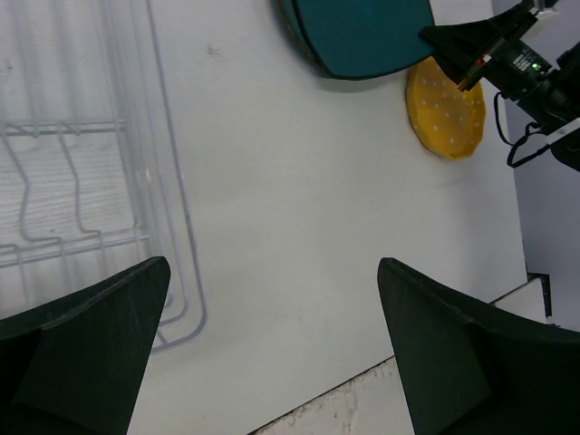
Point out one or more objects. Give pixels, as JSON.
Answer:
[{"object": "rack wires", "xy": [91, 181]}]

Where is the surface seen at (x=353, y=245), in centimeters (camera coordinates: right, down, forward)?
(9.4, 3.0, 49.2)

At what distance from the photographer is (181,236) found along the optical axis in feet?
1.22

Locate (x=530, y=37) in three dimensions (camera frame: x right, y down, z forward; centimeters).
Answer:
(32.3, -24.5, 46.3)

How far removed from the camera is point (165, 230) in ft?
1.20

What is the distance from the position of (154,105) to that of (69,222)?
5.58 inches

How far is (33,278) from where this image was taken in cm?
30.5

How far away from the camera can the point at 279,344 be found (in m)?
0.43

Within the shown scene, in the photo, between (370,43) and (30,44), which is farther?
(370,43)

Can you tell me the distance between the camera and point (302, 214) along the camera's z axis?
0.45 meters

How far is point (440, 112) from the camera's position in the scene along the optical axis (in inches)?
23.06

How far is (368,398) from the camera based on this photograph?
0.50 metres

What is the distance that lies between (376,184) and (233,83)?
0.805 feet

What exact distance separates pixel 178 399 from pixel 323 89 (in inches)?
16.21

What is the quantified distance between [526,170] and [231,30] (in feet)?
2.27

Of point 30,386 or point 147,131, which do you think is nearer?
point 30,386

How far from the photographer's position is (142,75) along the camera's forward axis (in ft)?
1.17
